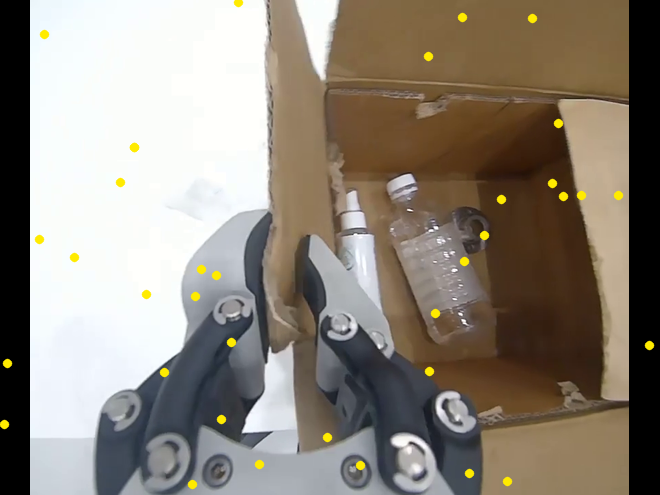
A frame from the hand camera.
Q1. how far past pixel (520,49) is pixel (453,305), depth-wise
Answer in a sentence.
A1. Seen from the camera, pixel (453,305) lies further off than pixel (520,49) by about 4.5 inches.

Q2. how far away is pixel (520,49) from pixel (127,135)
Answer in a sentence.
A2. A straight line from pixel (127,135) to pixel (520,49) would be 15.0 inches long.

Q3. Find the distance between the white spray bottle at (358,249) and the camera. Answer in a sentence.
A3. Seen from the camera, the white spray bottle at (358,249) lies at a depth of 13.3 inches.

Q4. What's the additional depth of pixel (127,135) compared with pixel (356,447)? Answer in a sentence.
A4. Pixel (127,135) sits deeper in the scene than pixel (356,447), by 11.1 inches.

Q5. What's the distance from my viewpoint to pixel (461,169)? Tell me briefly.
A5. Measured from the camera, pixel (461,169) is 16.0 inches away.

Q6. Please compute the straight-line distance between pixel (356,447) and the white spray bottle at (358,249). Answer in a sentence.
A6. The actual distance between pixel (356,447) and the white spray bottle at (358,249) is close to 10.9 inches.

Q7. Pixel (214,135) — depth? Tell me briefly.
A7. Measured from the camera, pixel (214,135) is 14.4 inches away.

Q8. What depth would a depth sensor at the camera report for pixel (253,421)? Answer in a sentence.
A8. The distance between the camera and pixel (253,421) comes out to 13.2 inches.

